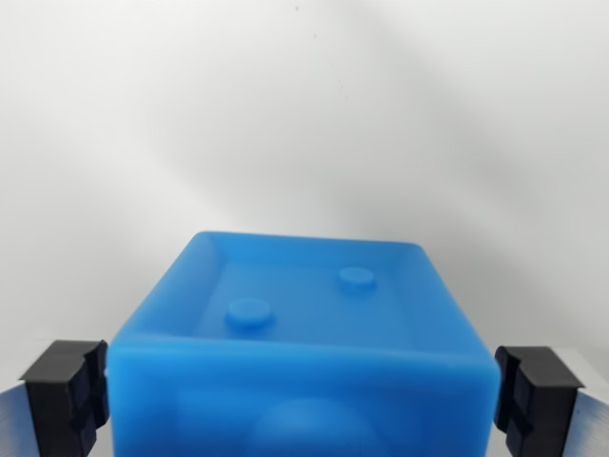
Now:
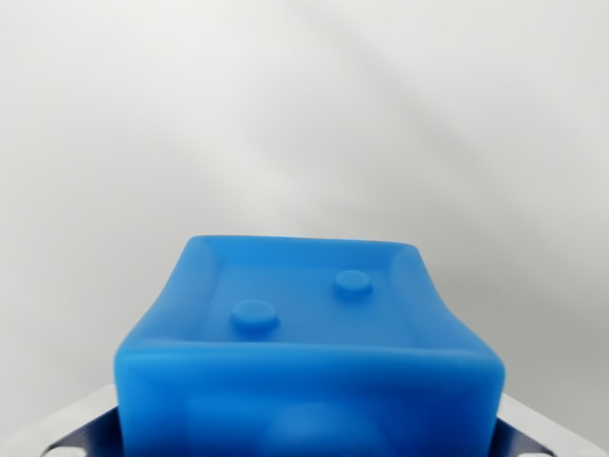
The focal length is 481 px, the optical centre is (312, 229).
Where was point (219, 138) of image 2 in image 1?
[168, 170]
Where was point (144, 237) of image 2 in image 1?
[47, 331]
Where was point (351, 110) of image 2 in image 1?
[399, 122]
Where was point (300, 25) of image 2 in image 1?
out of view
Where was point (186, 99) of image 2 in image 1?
[106, 102]
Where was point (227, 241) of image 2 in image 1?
moved
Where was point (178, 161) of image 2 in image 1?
[98, 208]
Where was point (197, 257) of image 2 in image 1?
moved
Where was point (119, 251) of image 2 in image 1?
[9, 353]
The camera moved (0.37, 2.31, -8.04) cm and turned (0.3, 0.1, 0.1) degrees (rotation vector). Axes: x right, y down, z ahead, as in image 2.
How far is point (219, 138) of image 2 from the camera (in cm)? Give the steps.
Same point in image 1: (168, 170)
Lens distortion: small
With the camera's turn undone = (168, 170) rotated by (-0.3, -0.1, -0.1) degrees = (167, 173)
Shift in x = 167 - 219 = -52 px
Pixels from centre = 167 - 312 = -145 px
Depth = (focal length * move right - pixels from centre * move ahead) / shift = (481 * 0.37 - (-145) * (-8.04)) / (-52) = (177.97 - 1165.8) / (-52) = -987.83 / (-52) = 19.0 cm
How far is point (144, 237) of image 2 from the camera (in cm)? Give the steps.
Same point in image 1: (47, 331)
Lens distortion: small
With the camera's turn undone = (47, 331) rotated by (-0.3, -0.1, -0.1) degrees = (46, 334)
Shift in x = 46 - 144 = -98 px
Pixels from centre = 46 - 312 = -266 px
Depth = (focal length * move right - pixels from centre * move ahead) / shift = (481 * 0.37 - (-266) * (-8.04)) / (-98) = (177.97 - 2138.64) / (-98) = -1960.67 / (-98) = 20.0 cm
